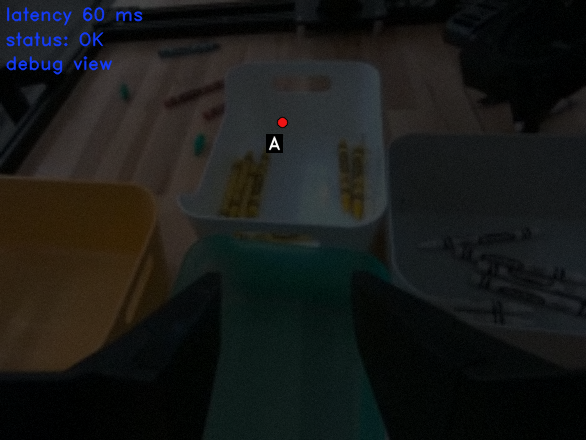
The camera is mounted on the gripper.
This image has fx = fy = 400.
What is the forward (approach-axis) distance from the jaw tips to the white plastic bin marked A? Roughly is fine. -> I'd say 32 cm.
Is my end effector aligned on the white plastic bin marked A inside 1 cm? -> no
